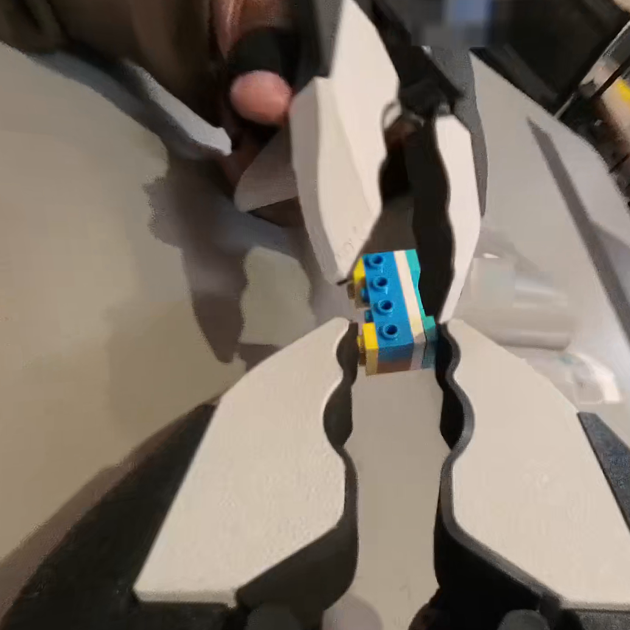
Checking: how far is pixel (92, 344) from my camera right now?
A: 18.2 centimetres B: 12.6 centimetres
A
Checking: how far is pixel (598, 545) from my camera right now?
A: 3.5 centimetres B: 10.7 centimetres C: 6.2 centimetres D: 18.6 centimetres
C
Checking: how far is pixel (320, 246) from my camera right now?
A: 8.8 centimetres B: 3.6 centimetres C: 5.6 centimetres D: 13.9 centimetres
D
Checking: how far is pixel (231, 617) from my camera right now?
A: 6.2 centimetres B: 12.6 centimetres
A
Checking: how far is pixel (403, 67) from my camera right now?
A: 10.7 centimetres B: 60.1 centimetres C: 33.8 centimetres D: 19.0 centimetres
D
Checking: how far is pixel (621, 269) from my camera right now?
A: 50.7 centimetres B: 82.7 centimetres
A
